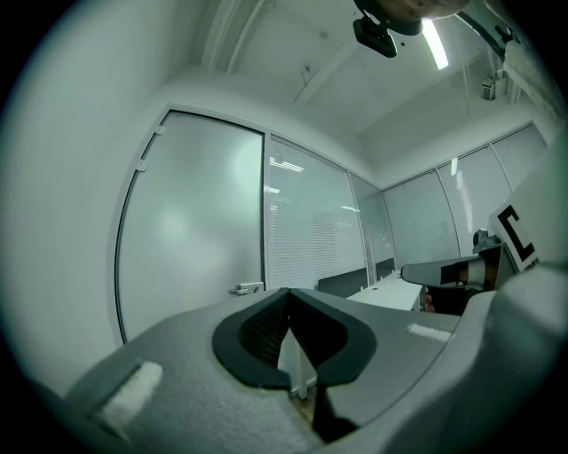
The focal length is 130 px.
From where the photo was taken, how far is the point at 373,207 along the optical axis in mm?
1876

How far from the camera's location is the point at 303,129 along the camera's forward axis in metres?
1.443

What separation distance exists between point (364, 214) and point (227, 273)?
5.710ft

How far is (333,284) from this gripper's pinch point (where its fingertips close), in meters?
1.072

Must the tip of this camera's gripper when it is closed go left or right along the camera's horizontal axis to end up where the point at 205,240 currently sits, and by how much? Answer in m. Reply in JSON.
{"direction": "left", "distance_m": 0.460}

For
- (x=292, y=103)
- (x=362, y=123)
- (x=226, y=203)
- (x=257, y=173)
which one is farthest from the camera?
(x=362, y=123)

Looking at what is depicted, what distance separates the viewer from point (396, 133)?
207.3cm

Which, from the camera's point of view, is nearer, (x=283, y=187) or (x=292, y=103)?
(x=283, y=187)

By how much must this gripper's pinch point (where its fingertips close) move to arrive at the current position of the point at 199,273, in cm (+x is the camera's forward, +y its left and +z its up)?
(51.4, 47.4, -21.3)

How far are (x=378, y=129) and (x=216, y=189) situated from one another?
3.686 meters

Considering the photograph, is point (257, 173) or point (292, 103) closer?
point (257, 173)

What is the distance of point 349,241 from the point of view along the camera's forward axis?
1341 mm

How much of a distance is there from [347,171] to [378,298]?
5.217ft

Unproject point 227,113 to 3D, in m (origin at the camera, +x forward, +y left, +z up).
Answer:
(0.932, 0.519, 0.997)

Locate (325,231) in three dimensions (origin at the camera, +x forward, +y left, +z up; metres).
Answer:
(1.187, -0.360, -0.069)

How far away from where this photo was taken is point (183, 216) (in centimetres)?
64.5

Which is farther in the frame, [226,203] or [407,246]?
[407,246]

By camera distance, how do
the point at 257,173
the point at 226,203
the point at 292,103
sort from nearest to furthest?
the point at 226,203, the point at 257,173, the point at 292,103

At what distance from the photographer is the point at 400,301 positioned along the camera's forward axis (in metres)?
0.760

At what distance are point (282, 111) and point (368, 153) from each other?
2307 mm

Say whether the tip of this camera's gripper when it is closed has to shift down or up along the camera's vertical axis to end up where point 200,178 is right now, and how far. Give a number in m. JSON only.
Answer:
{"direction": "up", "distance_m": 0.344}

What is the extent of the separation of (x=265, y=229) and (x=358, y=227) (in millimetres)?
1182

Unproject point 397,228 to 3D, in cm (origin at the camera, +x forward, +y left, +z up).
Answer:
(209.1, -209.7, -7.6)

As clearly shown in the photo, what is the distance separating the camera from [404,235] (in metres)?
1.979

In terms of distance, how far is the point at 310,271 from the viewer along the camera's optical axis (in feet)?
3.266

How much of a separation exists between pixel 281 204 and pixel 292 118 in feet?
4.037

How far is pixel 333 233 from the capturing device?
1.237 meters
